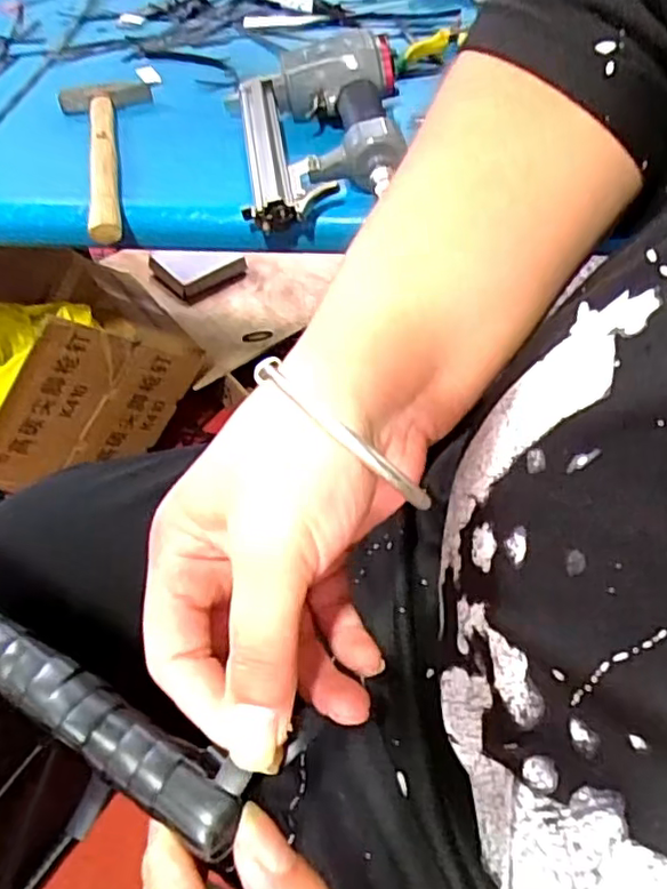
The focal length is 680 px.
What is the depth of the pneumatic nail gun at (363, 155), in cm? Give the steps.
Edge pixels: (383, 37), (246, 220)
Physical size across the line of sight ~ 20.8 cm
Size in pixels = sqrt((383 - 246)**2 + (220 - 37)**2) = 229 px
Distance from the camera = focal length * physical size / size in pixels = 680 * 20.8 / 229 = 61.8 cm
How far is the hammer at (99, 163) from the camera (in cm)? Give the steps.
Edge pixels: (81, 86), (115, 245)
Physical size across the line of sight ~ 15.7 cm
Size in pixels = sqrt((115 - 81)**2 + (245 - 86)**2) = 163 px
Distance from the camera = focal length * physical size / size in pixels = 680 * 15.7 / 163 = 65.5 cm
